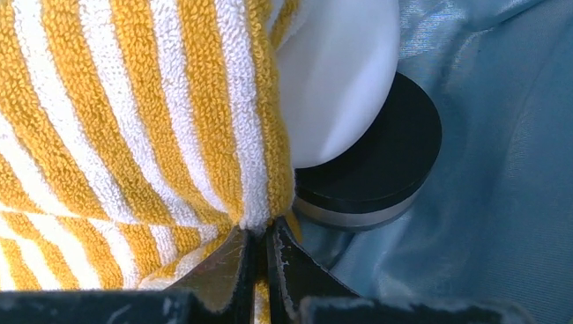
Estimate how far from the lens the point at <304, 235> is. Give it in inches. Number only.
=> 6.0
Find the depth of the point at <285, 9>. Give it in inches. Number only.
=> 4.0
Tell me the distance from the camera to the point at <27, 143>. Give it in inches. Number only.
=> 4.2
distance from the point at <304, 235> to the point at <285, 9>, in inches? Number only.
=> 3.4
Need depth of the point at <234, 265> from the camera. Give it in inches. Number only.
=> 3.5
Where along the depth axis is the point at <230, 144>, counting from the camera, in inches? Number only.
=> 4.2
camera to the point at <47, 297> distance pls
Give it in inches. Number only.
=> 1.3
